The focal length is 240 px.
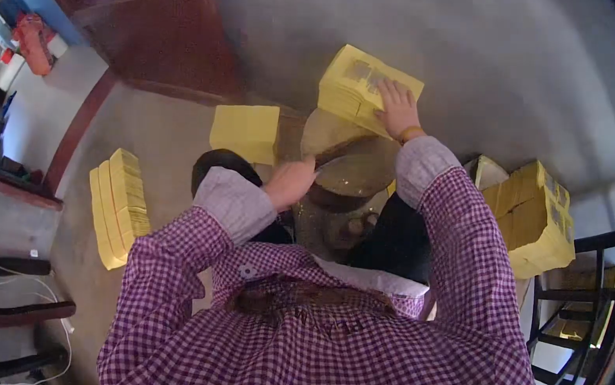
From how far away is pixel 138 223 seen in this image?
2.376ft

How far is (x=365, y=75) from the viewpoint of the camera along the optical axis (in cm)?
49.2

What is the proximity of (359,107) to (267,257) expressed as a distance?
38.3 centimetres

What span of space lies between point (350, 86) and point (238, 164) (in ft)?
0.952

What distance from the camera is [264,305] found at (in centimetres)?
35.6

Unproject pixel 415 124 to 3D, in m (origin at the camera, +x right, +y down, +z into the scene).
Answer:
(0.228, -0.140, 0.456)

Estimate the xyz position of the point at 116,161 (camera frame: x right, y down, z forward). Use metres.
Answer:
(-0.761, -0.119, 0.739)

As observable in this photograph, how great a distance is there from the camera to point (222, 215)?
1.096ft

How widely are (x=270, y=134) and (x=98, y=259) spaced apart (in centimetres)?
86.6

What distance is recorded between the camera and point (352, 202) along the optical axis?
836mm

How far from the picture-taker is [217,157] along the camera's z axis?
1.435 ft

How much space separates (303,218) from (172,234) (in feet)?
1.914

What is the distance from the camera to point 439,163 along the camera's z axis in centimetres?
34.7

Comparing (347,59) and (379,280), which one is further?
(347,59)

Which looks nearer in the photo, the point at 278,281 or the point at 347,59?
the point at 278,281

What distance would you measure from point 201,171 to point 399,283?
428 mm

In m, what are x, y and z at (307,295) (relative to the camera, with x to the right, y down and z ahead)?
(0.001, 0.165, 0.363)

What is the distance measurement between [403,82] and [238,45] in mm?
549

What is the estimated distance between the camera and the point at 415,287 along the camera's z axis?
40.0 cm

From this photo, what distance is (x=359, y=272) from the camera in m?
0.429
